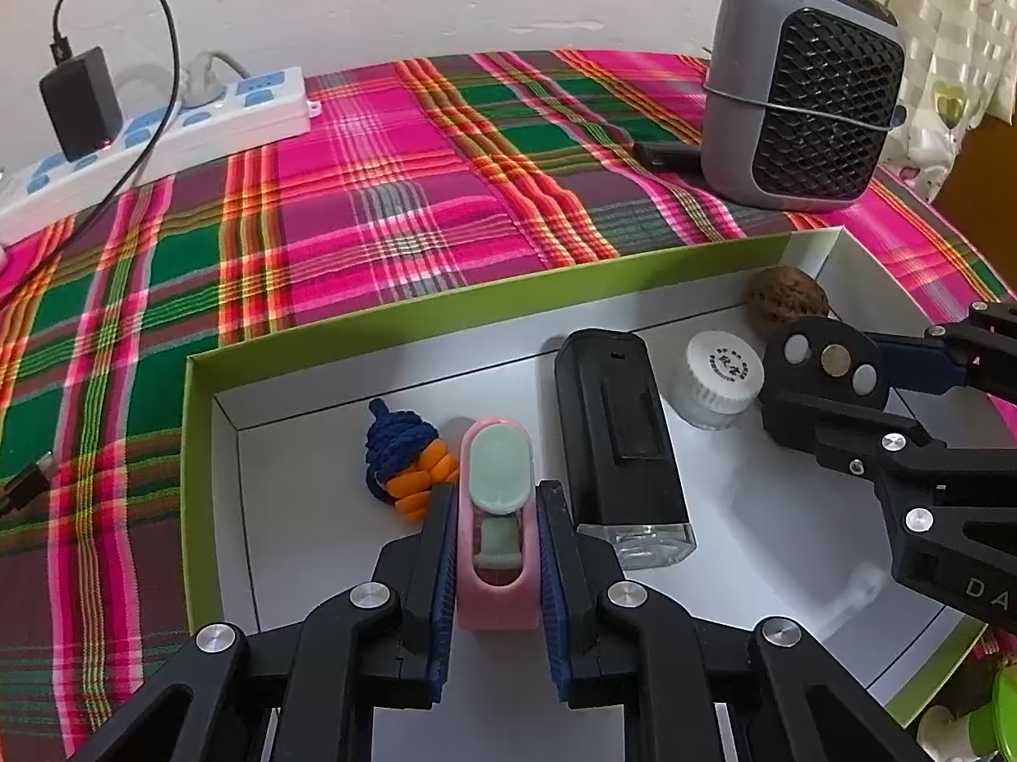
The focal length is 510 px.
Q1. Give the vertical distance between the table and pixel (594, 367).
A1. 2.0 cm

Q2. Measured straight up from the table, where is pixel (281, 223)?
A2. 0.0 cm

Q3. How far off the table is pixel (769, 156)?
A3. 3.8 cm

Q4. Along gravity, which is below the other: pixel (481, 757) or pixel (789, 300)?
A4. pixel (481, 757)

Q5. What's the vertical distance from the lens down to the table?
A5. 12.5 cm

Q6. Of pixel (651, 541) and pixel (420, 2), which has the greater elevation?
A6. pixel (420, 2)

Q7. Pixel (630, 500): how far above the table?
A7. 2.0 cm

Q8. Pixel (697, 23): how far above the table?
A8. 2.9 cm

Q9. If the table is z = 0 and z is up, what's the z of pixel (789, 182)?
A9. 2.6 cm

